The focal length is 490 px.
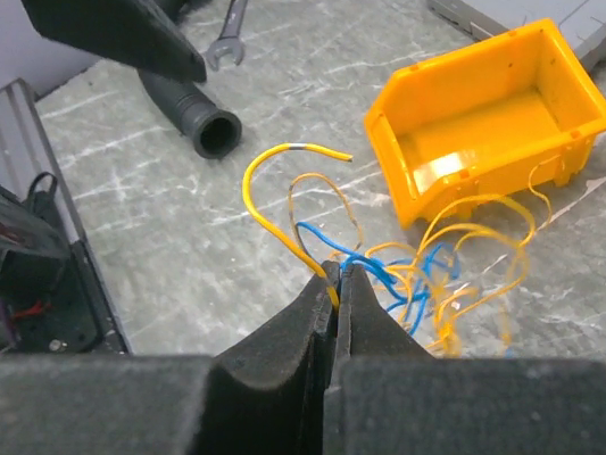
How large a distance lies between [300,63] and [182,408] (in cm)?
55.8

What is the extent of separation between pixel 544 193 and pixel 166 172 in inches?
15.02

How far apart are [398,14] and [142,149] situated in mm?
325

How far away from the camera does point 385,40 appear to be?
1.751 feet

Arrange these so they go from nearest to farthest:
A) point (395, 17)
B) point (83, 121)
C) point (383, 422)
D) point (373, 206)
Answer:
point (383, 422)
point (373, 206)
point (395, 17)
point (83, 121)

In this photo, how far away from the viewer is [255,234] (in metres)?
0.482

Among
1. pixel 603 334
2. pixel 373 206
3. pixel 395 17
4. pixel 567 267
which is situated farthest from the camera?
pixel 395 17

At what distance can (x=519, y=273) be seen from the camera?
392mm

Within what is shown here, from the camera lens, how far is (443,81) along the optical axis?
421 millimetres

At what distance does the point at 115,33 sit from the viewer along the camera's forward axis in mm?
191

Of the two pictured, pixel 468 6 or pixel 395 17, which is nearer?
pixel 468 6

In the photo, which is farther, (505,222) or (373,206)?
(373,206)

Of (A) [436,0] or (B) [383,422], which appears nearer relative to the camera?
(B) [383,422]

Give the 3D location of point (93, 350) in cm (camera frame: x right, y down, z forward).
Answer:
(-19.0, 11.3, 48.0)

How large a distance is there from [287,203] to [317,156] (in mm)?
58

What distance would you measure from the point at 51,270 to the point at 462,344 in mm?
381

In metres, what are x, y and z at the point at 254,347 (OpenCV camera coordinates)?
(-0.008, 0.020, 0.085)

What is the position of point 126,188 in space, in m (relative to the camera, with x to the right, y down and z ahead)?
(-0.187, -0.043, 0.553)

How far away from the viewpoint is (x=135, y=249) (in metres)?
0.516

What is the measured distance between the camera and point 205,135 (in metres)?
0.518

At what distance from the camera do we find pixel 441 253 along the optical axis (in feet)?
1.372

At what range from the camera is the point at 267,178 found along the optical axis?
504 millimetres

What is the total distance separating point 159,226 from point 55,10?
13.34 inches
